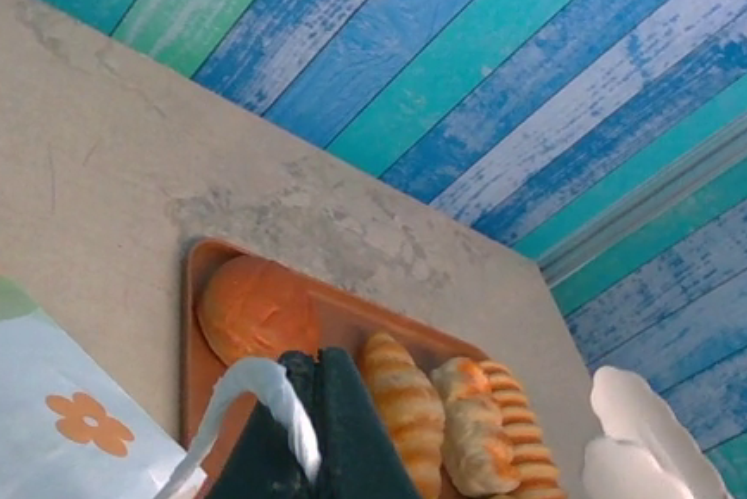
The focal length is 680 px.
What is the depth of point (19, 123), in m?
0.484
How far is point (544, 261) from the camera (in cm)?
103.5
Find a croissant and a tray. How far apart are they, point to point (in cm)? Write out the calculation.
Croissant: at (406, 401), depth ≈ 50.2 cm
Tray: at (352, 318), depth ≈ 59.7 cm
Gap in the image plane ≈ 5.2 cm
Depth gap = 59.7 - 50.2 = 9.5 cm
Distance = √(gap in the image plane² + depth gap²) = √(5.2² + 9.5²) = 10.8 cm
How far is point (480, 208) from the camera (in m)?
0.933
